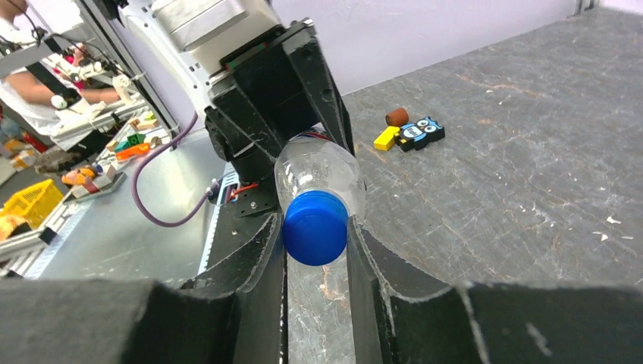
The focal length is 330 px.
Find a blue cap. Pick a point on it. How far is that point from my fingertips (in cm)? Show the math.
Where the fingertips would meet: at (316, 220), depth ≈ 15.0 cm
Blue cap: at (315, 220), depth ≈ 13.6 cm
Forward = object depth - fingertip depth = 13.6 - 15.0 = -1.4 cm
Right of the fingertips ≈ 0.0 cm
Down from the fingertips ≈ -0.1 cm
Total distance = √(forward² + right² + down²) = √((-1.4)² + 0.0² + (-0.1)²) = 1.4 cm
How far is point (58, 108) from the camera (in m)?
1.172
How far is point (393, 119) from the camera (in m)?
0.556
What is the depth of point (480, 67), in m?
0.644
